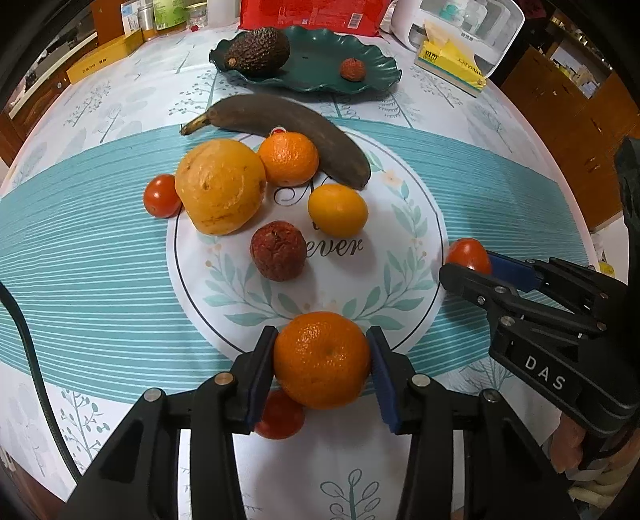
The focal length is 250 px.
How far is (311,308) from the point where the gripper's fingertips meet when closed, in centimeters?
1.7

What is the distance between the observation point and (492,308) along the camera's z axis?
97 mm

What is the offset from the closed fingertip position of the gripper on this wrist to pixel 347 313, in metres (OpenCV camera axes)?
(0.018, -0.009, 0.013)

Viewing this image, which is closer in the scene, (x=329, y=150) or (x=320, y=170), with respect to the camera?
(x=329, y=150)

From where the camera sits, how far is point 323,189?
139 mm

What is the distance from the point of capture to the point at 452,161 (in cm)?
21.3

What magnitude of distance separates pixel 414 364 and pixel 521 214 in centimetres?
23.3

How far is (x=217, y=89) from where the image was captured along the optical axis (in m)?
0.196

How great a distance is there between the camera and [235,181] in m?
0.112

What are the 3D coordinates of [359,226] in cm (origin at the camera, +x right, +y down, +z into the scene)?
(2.4, -2.6, 14.3)

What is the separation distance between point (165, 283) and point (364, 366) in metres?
0.122

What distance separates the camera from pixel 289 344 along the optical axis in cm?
9.7

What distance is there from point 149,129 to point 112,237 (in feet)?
0.394

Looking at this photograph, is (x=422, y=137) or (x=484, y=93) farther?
(x=484, y=93)

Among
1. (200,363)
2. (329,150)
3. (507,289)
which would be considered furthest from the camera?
(329,150)

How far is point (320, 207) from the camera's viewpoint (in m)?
0.137

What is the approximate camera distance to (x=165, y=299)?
0.419 feet

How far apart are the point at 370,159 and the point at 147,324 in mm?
205

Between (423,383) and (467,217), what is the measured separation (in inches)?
6.97

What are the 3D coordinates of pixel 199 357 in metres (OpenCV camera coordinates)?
(-0.067, 0.049, 0.121)

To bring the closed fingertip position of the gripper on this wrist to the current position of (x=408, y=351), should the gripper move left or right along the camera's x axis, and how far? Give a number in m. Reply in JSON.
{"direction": "right", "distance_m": 0.057}

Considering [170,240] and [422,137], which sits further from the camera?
[422,137]

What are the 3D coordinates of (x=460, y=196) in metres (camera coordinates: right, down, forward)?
(0.133, -0.070, 0.196)

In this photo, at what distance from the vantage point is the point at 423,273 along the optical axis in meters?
0.161

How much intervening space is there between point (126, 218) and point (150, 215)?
0.022 m

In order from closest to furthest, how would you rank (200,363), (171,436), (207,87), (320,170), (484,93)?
(171,436)
(200,363)
(320,170)
(207,87)
(484,93)

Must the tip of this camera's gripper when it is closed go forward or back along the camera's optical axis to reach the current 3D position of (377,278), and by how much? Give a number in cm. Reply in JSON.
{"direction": "forward", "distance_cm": 2.4}
